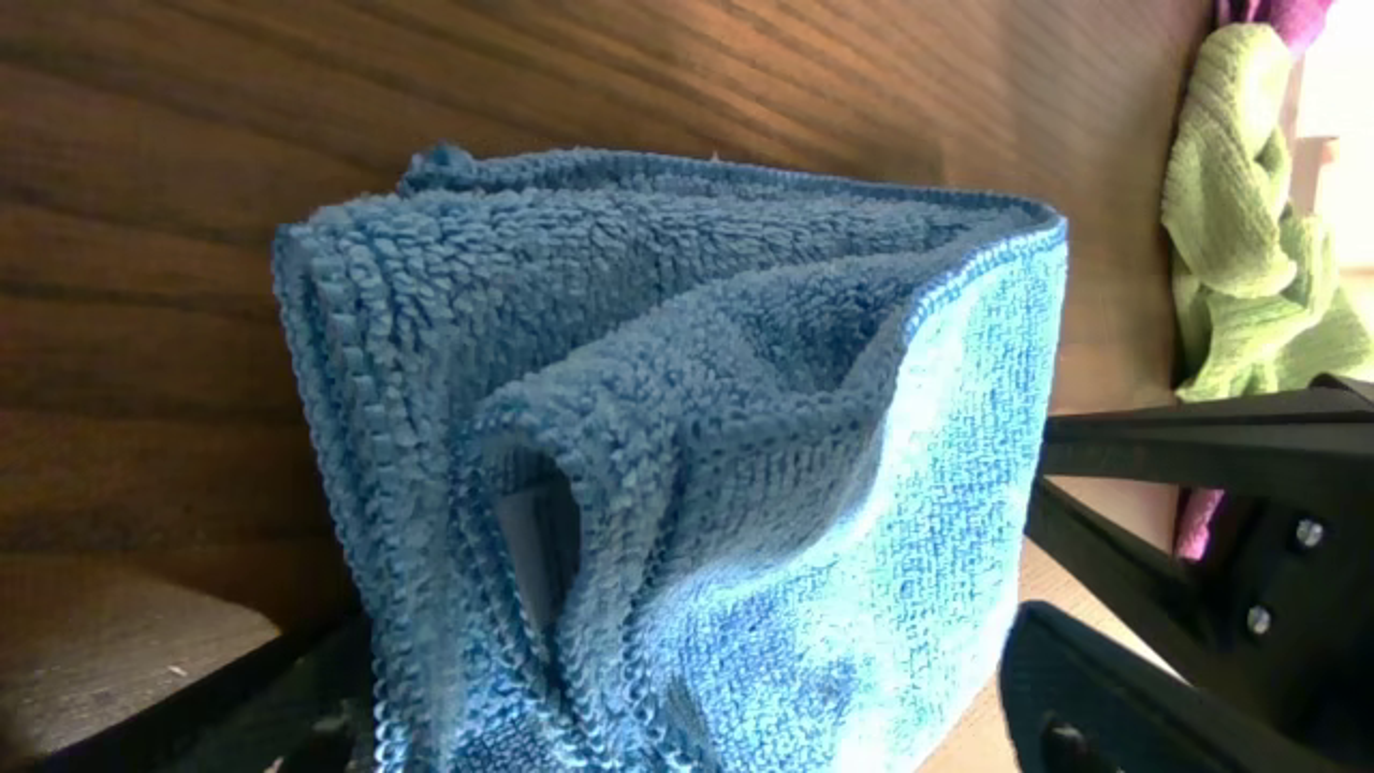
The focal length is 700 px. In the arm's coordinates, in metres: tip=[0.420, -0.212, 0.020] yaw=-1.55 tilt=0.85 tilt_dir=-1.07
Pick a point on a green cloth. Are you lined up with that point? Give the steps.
Green cloth: at (1272, 329)
Where the gripper would land if lowered vertically: (686, 634)
Error right in the image ≈ 0.433 m
Error up in the image ≈ 0.040 m
Image right, in the arm's axes = (cos(yaw), sin(yaw)) = (cos(-1.55), sin(-1.55)) = (0.021, -1.000)
Image up, in the arm's axes = (-sin(yaw), cos(yaw)) = (1.000, 0.021)
Move = error right × image right + error up × image up = 0.433 × (0.021, -1.000) + 0.040 × (1.000, 0.021) = (0.049, -0.432) m
Goal = tip + move = (0.420, -0.212) + (0.049, -0.432) = (0.469, -0.644) m
Distance to move = √(0.049² + (-0.432)²) = 0.435 m
Lined up (within 0.02 m)? 0.435 ≥ 0.02, so no
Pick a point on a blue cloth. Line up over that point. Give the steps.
Blue cloth: at (627, 363)
Where the gripper would land if lowered vertically: (686, 634)
Error right in the image ≈ -0.014 m
Error up in the image ≈ 0.038 m
Image right, in the arm's axes = (cos(yaw), sin(yaw)) = (cos(-1.55), sin(-1.55)) = (0.021, -1.000)
Image up, in the arm's axes = (-sin(yaw), cos(yaw)) = (1.000, 0.021)
Move = error right × image right + error up × image up = -0.014 × (0.021, -1.000) + 0.038 × (1.000, 0.021) = (0.038, 0.015) m
Goal = tip + move = (0.420, -0.212) + (0.038, 0.015) = (0.458, -0.197) m
Distance to move = √(0.038² + 0.015²) = 0.041 m
Lined up before the move (within 0.02 m)? 0.041 ≥ 0.02, so no
